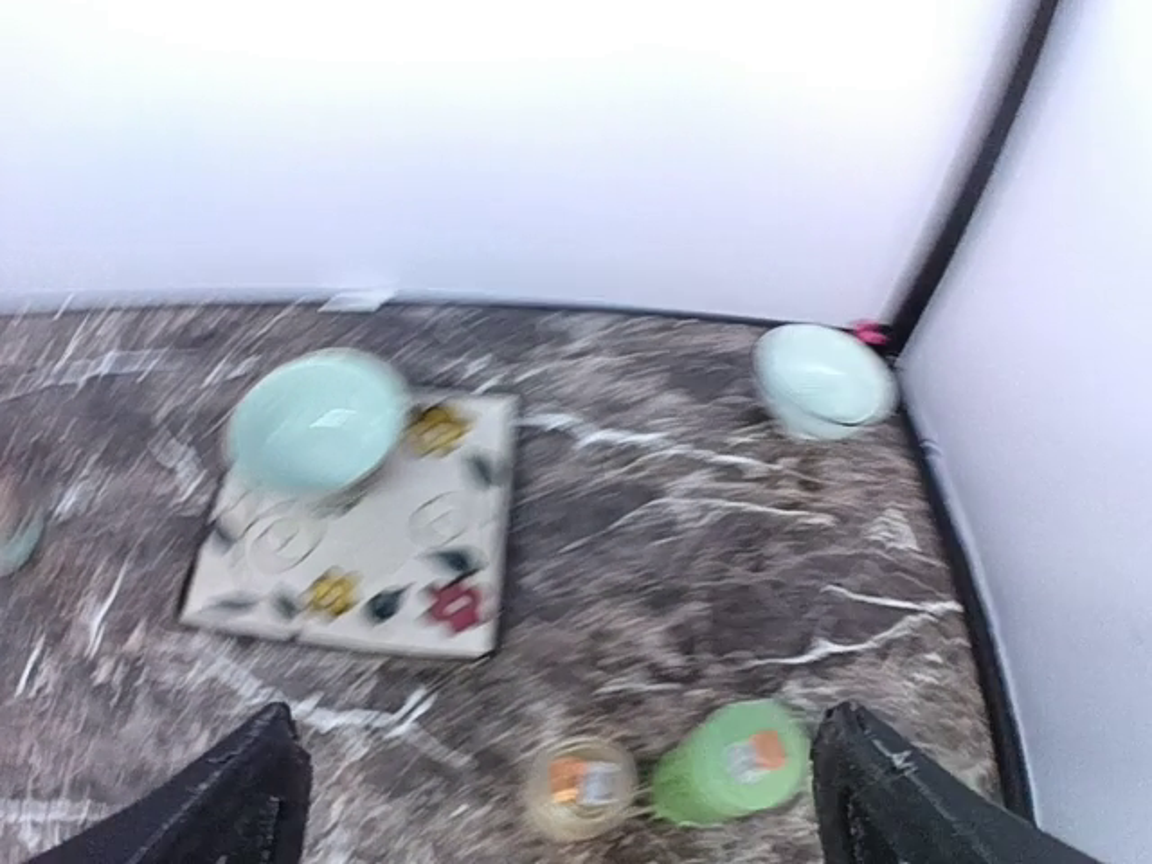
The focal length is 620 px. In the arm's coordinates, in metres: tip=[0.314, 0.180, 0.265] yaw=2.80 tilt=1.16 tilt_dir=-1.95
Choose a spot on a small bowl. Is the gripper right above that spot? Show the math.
Small bowl: pixel (821, 378)
Where the gripper would land: (527, 834)
Offset right in the picture: about 0.227 m
Offset up in the picture: about 0.317 m
Picture right, in the arm's axes = (cos(yaw), sin(yaw)) = (cos(2.80), sin(2.80)) = (-0.942, 0.335)
Picture up, in the arm's axes = (-sin(yaw), cos(yaw)) = (-0.335, -0.942)
Move = offset right * picture right + offset up * picture up = 0.227 * (-0.942, 0.335) + 0.317 * (-0.335, -0.942) = (-0.320, -0.223) m
New position = tip + move = (0.314, 0.180) + (-0.320, -0.223) = (-0.006, -0.043) m
Distance to move = sqrt((-0.320)^2 + (-0.223)^2) = 0.390 m
Lined up (within 0.02 m)? 0.390 >= 0.02, so no
